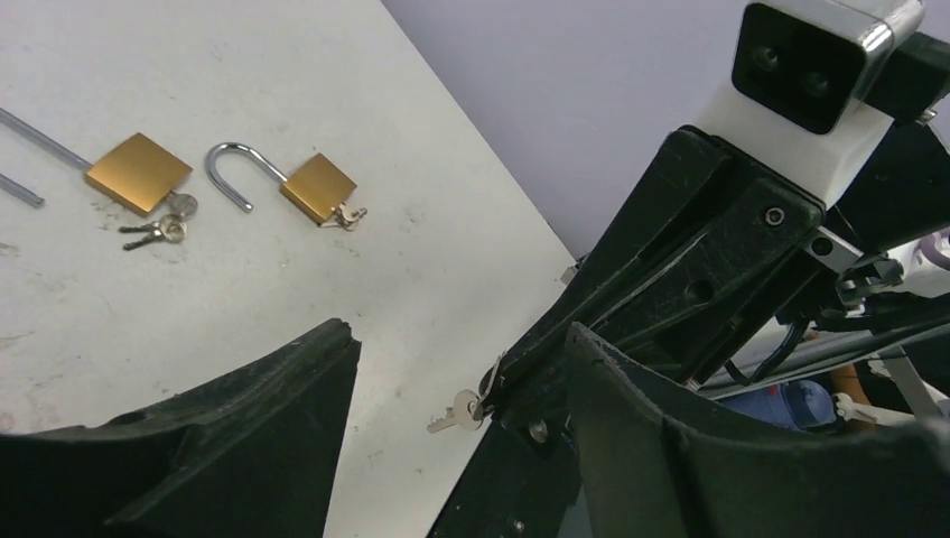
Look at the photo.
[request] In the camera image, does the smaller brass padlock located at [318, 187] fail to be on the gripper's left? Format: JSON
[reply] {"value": "no"}
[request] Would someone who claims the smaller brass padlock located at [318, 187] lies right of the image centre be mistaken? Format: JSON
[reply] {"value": "yes"}
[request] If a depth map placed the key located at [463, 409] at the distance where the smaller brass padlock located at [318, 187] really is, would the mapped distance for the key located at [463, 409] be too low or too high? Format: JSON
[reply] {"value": "too high"}
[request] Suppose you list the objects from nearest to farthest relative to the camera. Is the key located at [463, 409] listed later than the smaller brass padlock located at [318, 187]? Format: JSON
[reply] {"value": "no"}
